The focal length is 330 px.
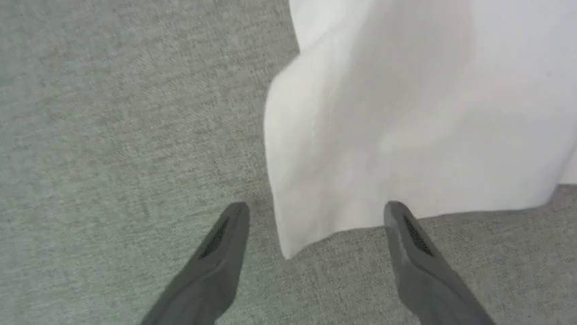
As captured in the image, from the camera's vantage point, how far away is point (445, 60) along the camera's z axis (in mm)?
101

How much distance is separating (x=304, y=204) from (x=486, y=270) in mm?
67

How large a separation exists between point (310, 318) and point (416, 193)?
0.054m

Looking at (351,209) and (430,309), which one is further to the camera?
(351,209)

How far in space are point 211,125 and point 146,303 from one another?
0.202 ft

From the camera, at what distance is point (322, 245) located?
4.33 inches

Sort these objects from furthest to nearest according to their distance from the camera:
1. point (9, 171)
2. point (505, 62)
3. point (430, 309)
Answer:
point (9, 171)
point (505, 62)
point (430, 309)

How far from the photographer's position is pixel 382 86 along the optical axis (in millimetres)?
100

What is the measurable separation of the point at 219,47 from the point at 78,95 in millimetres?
48

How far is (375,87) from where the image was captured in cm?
10.0

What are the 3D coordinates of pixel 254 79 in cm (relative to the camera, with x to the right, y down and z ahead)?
(-1.1, -2.6, 10.9)

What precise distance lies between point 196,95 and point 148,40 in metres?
0.024

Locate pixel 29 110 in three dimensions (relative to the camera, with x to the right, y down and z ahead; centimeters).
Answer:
(-8.4, -1.7, 11.8)

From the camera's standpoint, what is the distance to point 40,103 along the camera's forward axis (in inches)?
4.62

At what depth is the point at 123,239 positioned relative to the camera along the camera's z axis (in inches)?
4.49

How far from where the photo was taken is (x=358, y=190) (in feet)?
0.349

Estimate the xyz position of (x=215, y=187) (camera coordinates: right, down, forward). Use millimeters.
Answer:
(-23, 8, 110)

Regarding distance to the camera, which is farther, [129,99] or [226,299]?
[129,99]

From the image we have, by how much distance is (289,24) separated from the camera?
0.108 m

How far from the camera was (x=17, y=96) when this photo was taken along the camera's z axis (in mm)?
118

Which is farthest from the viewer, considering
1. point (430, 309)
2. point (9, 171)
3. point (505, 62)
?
point (9, 171)
